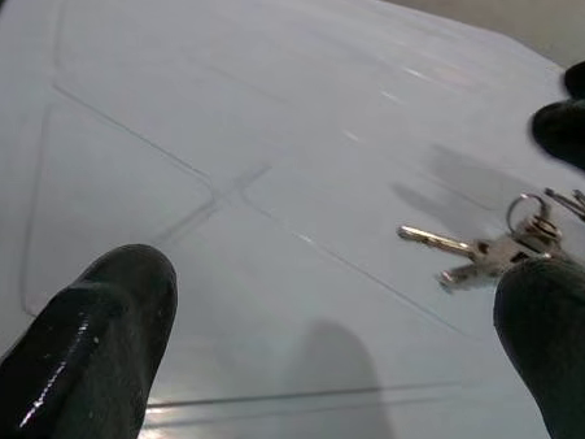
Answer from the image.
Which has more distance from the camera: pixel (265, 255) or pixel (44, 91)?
pixel (44, 91)
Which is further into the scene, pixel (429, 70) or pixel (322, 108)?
pixel (429, 70)
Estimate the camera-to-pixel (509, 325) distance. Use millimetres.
98 millimetres
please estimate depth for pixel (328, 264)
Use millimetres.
185 millimetres
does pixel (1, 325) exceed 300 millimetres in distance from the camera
no
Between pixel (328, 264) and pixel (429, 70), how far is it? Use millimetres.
396 millimetres
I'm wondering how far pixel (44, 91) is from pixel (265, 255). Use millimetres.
135 millimetres
